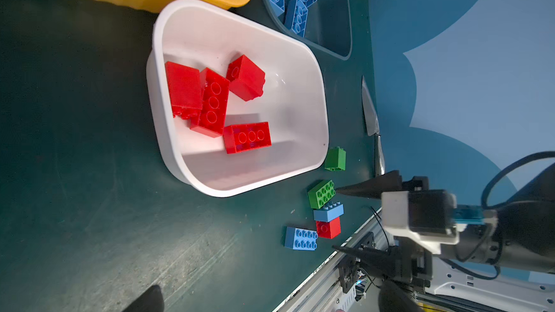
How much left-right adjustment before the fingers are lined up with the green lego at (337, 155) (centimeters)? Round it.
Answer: It comes to 14 cm to the right.
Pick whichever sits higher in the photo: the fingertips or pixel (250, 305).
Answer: In the photo, the fingertips appear higher than pixel (250, 305).
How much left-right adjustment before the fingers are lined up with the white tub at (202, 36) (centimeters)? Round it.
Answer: It comes to 7 cm to the left.
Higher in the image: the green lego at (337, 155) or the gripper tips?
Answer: In the image, the green lego at (337, 155) appears higher than the gripper tips.
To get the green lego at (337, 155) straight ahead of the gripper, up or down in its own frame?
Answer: In the end effector's frame, pointing straight at the green lego at (337, 155) requires the gripper to move down.
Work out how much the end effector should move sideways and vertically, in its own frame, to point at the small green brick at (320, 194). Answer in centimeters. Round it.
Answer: Move the gripper 10 cm to the right and 13 cm down.
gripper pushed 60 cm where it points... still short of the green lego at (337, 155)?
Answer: No.
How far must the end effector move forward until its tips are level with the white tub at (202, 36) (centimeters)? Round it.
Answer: Estimated 19 cm.
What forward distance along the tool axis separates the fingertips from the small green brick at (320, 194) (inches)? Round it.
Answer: 11 in along the approach axis.
